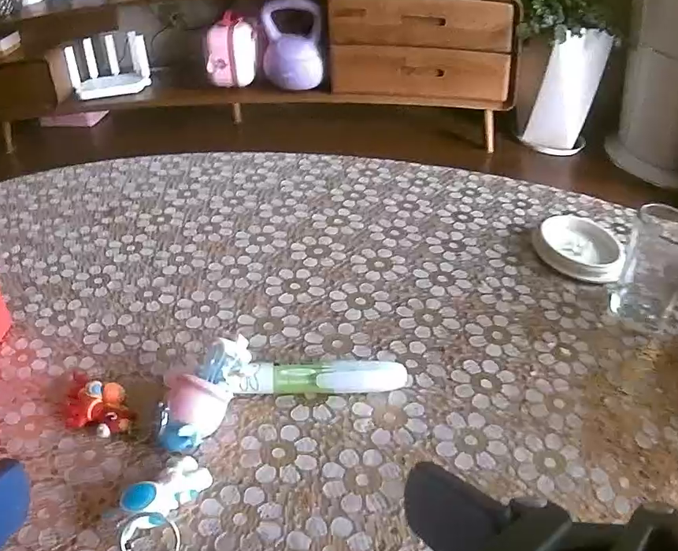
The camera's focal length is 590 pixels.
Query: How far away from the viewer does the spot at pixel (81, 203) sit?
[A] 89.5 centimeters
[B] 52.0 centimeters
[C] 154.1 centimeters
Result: B
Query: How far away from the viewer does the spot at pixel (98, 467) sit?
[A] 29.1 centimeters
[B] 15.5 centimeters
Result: A
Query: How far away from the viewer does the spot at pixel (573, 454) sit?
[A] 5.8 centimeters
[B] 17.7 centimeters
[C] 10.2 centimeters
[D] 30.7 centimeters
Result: D
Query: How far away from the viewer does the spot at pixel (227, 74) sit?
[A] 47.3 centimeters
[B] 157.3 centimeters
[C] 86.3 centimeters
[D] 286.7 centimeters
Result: B
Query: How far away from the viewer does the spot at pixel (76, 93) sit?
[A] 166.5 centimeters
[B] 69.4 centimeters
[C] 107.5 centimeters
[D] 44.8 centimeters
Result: A
